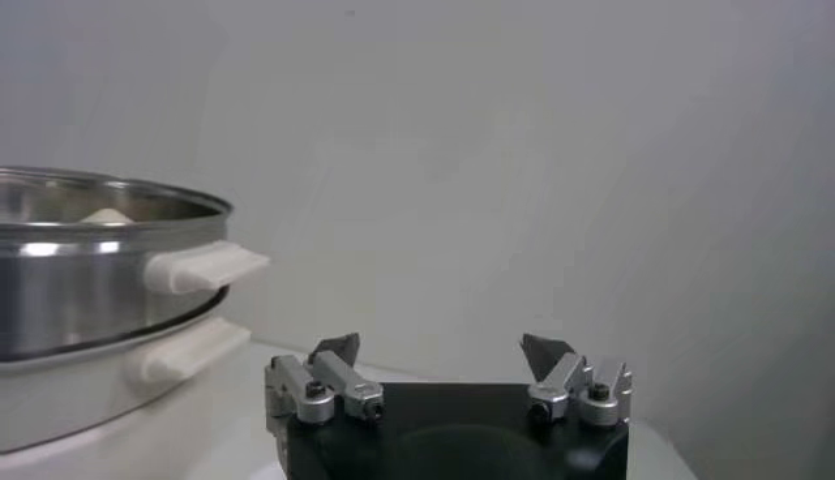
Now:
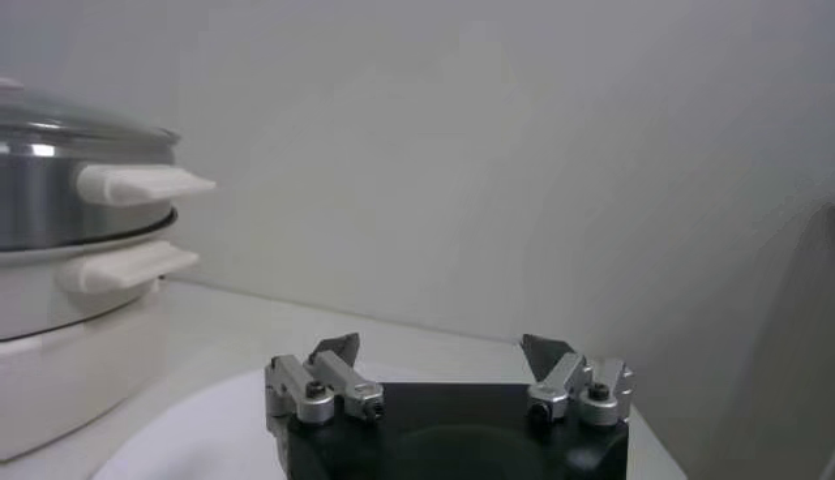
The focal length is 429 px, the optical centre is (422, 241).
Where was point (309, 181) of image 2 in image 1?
[352, 233]
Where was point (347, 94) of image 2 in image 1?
[389, 146]
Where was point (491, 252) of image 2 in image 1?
[538, 304]
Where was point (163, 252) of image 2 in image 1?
[219, 331]
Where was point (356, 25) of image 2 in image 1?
[398, 79]
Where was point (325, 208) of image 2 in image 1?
[367, 259]
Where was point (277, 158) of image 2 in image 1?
[319, 210]
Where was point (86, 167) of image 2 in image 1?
[151, 260]
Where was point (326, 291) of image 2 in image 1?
[369, 343]
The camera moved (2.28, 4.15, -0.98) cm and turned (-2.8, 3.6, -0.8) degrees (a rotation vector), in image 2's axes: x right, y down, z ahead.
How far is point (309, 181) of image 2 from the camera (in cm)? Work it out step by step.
In image 1: (352, 233)
Lens distortion: small
With the camera's turn undone = (352, 233) rotated by (2.8, -3.6, 0.8) degrees = (324, 211)
Disparity in y = 211 − 181 = 30 px
Pixels from centre = 211 − 241 = -30 px
Depth = (focal length × move down − pixels from centre × move ahead) / disparity = (429 × 4.15 − (-30) × (-0.98)) / 30 = (1780.35 − 29.4) / 30 = 1750.95 / 30 = 58.4 cm
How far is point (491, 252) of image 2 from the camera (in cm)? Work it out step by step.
In image 1: (538, 304)
Lens distortion: small
With the camera's turn undone = (538, 304) rotated by (2.8, -3.6, 0.8) degrees = (508, 283)
Disparity in y = 283 − 252 = 31 px
Pixels from centre = 283 − 241 = 42 px
Depth = (focal length × move down − pixels from centre × move ahead) / disparity = (429 × 4.15 − 42 × (-0.98)) / 31 = (1780.35 − (-41.16)) / 31 = 1821.51 / 31 = 58.8 cm
